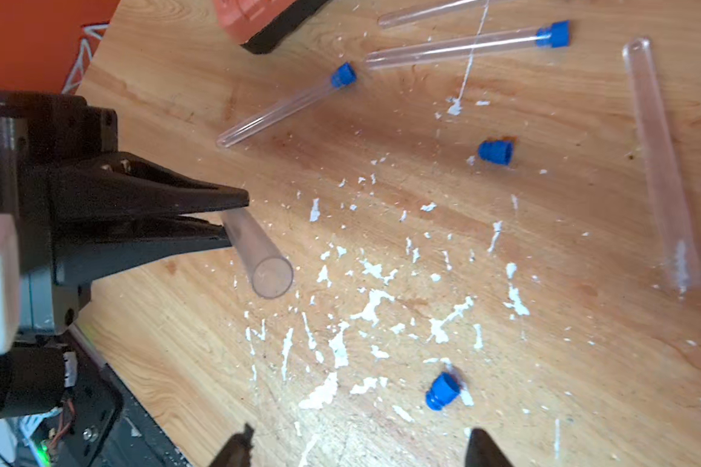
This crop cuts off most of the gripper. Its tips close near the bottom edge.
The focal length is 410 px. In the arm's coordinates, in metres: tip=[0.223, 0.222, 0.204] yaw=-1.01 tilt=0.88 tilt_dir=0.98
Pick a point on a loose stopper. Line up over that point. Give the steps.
Loose stopper: at (441, 391)
Where the gripper would land: (495, 399)
Error right in the image ≈ -0.030 m
Error up in the image ≈ 0.005 m
Image right, in the arm's axes = (cos(yaw), sin(yaw)) = (cos(-1.01), sin(-1.01)) = (0.532, -0.847)
Image up, in the arm's axes = (-sin(yaw), cos(yaw)) = (0.847, 0.532)
Move = error right × image right + error up × image up = -0.030 × (0.532, -0.847) + 0.005 × (0.847, 0.532) = (-0.012, 0.028) m
Target = tip + move = (0.223, 0.222) + (-0.012, 0.028) = (0.211, 0.250) m
Length of the move = √((-0.012)² + 0.028²) = 0.030 m
Lined up before the move (within 0.02 m)? 0.030 ≥ 0.02, so no
